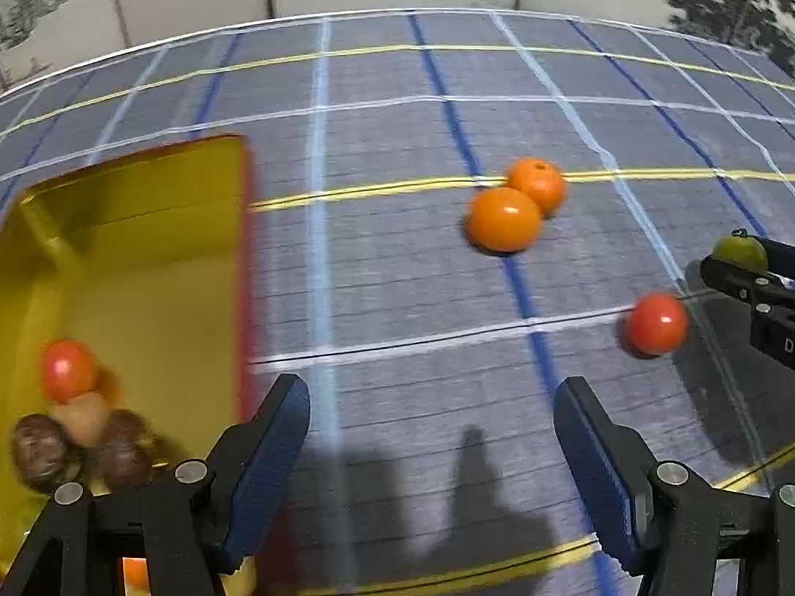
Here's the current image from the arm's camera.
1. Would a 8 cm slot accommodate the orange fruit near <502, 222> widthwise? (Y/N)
Y
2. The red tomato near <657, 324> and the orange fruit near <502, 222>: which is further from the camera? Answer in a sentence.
I'd go with the orange fruit.
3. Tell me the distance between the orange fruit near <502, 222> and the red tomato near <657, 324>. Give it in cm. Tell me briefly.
Around 9 cm, point to point.
